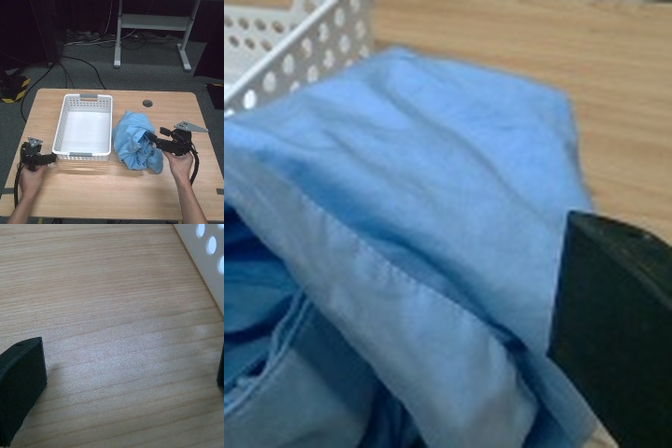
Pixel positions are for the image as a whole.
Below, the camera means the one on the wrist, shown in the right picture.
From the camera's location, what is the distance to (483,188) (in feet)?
0.570

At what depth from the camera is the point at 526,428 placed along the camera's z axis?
0.570ft

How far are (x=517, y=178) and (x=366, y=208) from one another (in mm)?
57

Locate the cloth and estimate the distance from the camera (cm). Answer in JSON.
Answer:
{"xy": [399, 196], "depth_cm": 16.1}

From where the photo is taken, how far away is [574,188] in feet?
0.662

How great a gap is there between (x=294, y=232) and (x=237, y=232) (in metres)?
0.049

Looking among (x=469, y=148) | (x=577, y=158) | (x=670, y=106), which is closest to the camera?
(x=469, y=148)

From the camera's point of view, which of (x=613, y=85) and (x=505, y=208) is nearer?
(x=505, y=208)

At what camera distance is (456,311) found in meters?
0.158

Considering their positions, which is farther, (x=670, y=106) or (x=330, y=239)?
(x=670, y=106)

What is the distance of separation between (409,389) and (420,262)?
0.037 meters

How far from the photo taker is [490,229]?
0.166 m

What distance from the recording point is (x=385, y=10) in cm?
47.1

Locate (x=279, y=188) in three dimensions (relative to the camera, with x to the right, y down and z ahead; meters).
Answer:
(-0.035, -0.007, 0.132)

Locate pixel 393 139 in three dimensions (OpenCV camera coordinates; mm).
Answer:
(-15, -23, 179)

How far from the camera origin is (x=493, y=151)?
0.203 m

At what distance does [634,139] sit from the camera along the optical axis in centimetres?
34.3
